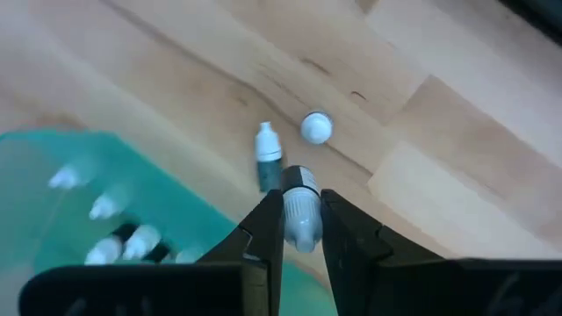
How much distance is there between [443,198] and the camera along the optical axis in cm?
19.9

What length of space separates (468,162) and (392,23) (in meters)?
0.105

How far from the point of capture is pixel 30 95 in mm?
222

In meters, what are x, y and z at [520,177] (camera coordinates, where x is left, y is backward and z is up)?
(-0.161, -0.189, -0.014)

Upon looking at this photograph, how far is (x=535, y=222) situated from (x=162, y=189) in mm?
270

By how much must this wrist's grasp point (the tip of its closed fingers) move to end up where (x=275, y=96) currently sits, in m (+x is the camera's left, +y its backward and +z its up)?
(0.013, -0.088, 0.059)

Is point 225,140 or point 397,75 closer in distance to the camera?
point 397,75

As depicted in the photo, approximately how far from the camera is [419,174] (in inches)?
7.75

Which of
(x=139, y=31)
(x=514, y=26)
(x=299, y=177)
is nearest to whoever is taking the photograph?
(x=299, y=177)

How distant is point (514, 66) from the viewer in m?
0.174

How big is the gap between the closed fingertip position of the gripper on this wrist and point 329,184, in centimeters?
10.1

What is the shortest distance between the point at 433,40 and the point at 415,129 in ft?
0.184

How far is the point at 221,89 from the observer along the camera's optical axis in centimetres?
20.1

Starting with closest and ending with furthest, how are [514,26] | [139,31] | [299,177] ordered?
[299,177] → [514,26] → [139,31]

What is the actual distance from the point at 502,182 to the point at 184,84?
230 millimetres

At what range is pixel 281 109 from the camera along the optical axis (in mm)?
199

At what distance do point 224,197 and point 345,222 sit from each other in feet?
0.509

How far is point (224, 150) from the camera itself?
8.32 inches

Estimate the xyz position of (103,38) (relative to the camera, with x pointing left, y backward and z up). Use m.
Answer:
(0.127, -0.204, 0.085)

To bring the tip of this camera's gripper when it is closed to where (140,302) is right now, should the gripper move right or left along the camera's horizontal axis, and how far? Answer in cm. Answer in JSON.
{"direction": "left", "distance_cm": 2.8}

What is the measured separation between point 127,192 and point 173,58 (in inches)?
3.97

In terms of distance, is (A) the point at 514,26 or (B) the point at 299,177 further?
(A) the point at 514,26

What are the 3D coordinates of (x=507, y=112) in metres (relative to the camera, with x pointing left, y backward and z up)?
(-0.147, -0.180, 0.028)

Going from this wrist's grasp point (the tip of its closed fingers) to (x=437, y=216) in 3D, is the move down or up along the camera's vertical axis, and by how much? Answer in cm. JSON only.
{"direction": "down", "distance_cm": 2.4}

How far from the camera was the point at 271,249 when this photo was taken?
2.48 inches

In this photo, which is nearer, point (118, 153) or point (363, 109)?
point (363, 109)

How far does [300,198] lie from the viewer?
0.102 m
